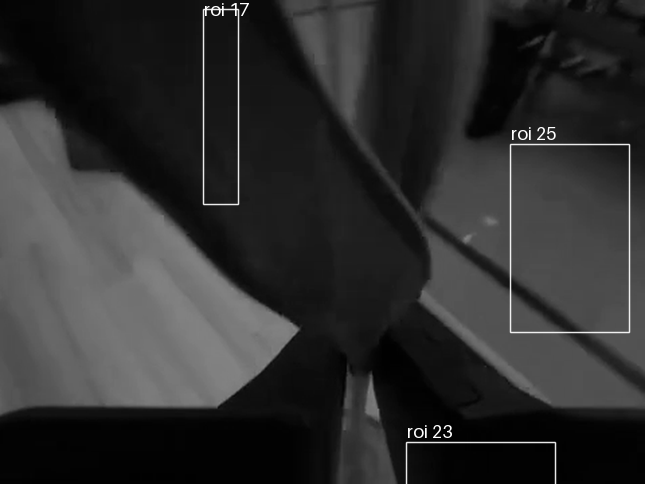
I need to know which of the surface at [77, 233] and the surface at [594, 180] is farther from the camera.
the surface at [594, 180]

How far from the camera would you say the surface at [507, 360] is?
1.37 m

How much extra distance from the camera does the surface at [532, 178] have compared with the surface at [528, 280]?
0.46 m

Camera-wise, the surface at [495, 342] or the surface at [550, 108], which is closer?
the surface at [495, 342]

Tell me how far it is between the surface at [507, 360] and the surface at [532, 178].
1.07 m

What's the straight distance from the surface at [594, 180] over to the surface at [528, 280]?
0.88 m

